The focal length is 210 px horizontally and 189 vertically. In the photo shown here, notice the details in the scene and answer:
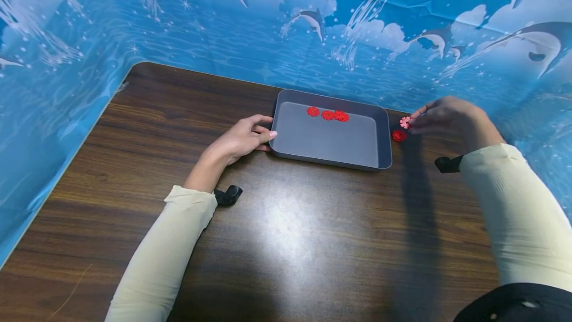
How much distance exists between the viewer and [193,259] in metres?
0.35

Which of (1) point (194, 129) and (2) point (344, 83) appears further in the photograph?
(2) point (344, 83)

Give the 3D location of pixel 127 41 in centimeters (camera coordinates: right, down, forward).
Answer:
(-35.3, -28.1, 45.0)

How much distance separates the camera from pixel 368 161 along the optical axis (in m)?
0.49

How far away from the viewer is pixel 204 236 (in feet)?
1.21

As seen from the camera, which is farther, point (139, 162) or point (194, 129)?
point (194, 129)

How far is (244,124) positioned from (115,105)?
0.30 m

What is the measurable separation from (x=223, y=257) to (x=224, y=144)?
215 mm

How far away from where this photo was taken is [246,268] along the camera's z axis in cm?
36.2

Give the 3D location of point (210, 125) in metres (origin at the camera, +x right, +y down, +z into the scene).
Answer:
(-0.179, -0.086, 0.462)

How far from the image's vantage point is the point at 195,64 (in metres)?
0.50

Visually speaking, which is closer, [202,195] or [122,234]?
[202,195]

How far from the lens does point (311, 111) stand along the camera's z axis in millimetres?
518

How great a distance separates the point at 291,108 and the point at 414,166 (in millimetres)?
335

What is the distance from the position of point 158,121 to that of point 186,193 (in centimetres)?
24.2

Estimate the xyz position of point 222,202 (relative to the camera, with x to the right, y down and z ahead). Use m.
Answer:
(-0.121, 0.082, 0.368)

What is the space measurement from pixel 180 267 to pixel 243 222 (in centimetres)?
11.7

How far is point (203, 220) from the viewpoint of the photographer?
1.091ft

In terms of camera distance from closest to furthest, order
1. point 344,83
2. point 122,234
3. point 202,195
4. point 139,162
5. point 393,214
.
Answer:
point 202,195
point 122,234
point 139,162
point 393,214
point 344,83

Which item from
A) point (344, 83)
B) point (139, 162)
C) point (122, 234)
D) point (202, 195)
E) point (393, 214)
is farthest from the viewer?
point (344, 83)

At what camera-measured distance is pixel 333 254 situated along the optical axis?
396 mm

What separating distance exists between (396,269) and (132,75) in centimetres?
73.2

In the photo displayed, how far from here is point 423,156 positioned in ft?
1.71
